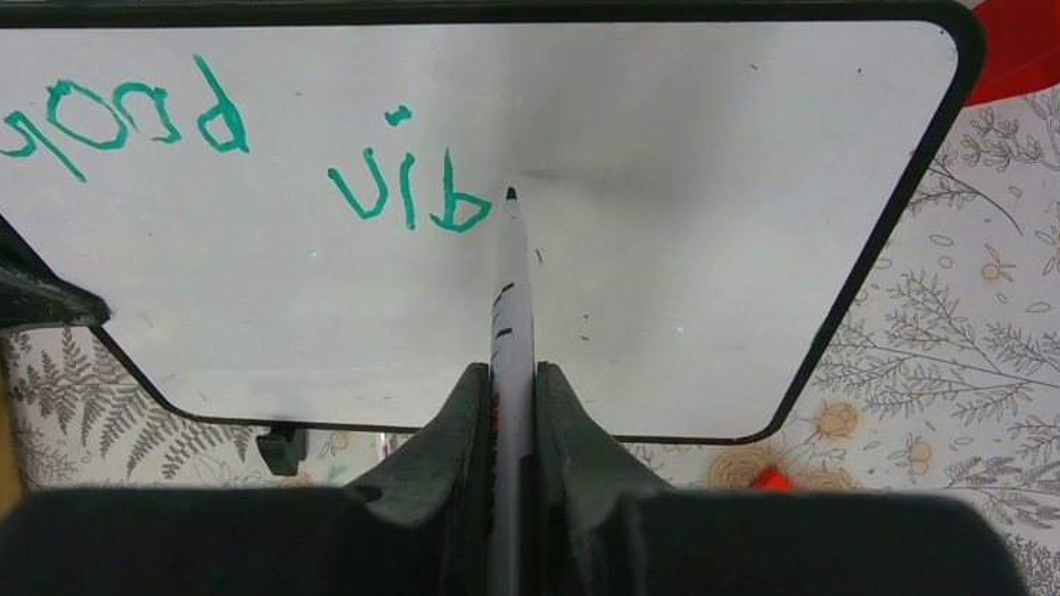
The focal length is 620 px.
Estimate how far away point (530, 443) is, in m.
0.11
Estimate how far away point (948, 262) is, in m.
0.31
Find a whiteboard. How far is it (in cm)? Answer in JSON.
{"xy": [702, 143], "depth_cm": 17.1}
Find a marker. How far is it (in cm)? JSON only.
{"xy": [513, 576], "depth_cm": 9.1}
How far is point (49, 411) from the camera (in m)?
0.34
